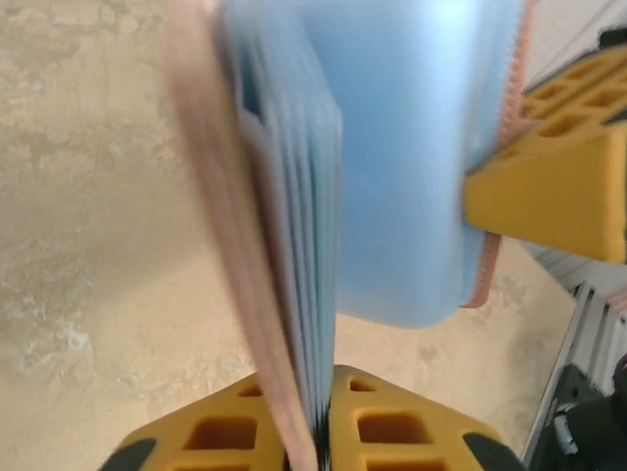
Between the surface at [553, 457] and the surface at [406, 270], the more distant from the lens is the surface at [553, 457].
Of the surface at [336, 437] and the surface at [383, 222], the lower depth value goes to the surface at [336, 437].
Measured from the camera, the surface at [48, 99] is 37.3 centimetres away.
When the surface at [51, 369] and the surface at [106, 261] are compared by camera distance, the farther is the surface at [106, 261].
Measured in 3D, the distance from the surface at [51, 369] to the surface at [406, 270] is 24.2 centimetres.
Between the surface at [336, 437] and the surface at [48, 99], the distance is 42.8 centimetres.
The distance separating the surface at [106, 261] and the surface at [553, 457] is roughly 44.3 centimetres.
